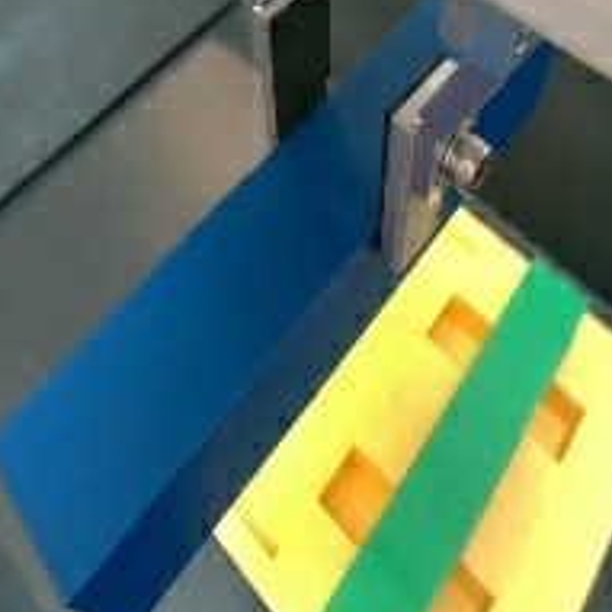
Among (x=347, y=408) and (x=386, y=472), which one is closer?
(x=386, y=472)

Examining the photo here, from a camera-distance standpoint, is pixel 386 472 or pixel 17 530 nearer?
pixel 386 472

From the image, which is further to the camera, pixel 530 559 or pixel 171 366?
pixel 530 559

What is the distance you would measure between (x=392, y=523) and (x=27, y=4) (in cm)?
43.1

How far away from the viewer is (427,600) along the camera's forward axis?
0.23 metres

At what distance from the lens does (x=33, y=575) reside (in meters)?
0.32

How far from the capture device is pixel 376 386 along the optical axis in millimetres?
316

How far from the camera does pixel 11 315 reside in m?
0.39

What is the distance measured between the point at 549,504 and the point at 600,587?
7.6 cm

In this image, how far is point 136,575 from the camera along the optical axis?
0.386 ft

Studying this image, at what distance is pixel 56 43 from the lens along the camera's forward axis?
0.44 metres

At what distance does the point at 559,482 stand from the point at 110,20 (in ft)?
1.51

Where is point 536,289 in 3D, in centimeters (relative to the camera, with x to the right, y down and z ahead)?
(13.8, -0.7, 29.4)

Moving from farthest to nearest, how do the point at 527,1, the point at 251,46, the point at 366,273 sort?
the point at 251,46
the point at 366,273
the point at 527,1

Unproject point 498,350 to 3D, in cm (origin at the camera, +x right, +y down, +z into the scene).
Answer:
(10.9, 1.9, 27.9)

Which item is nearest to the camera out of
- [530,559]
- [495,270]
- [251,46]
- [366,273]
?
[366,273]

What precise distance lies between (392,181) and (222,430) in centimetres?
6.1

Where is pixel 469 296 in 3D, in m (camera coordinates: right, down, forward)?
(0.108, -0.005, 0.325)

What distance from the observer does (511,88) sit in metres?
0.17

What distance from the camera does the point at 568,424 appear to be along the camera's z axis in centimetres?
31.0

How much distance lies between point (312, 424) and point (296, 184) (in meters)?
0.18

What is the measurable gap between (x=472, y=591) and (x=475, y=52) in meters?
0.23

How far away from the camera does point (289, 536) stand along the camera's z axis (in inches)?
10.71
